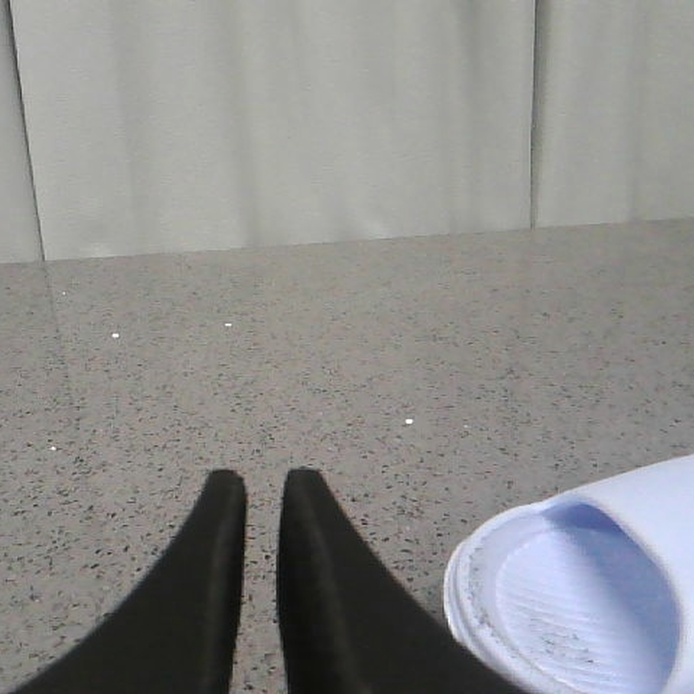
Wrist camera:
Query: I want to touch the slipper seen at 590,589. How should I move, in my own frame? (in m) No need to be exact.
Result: 0.09 right / 0.07 down / 0.07 forward
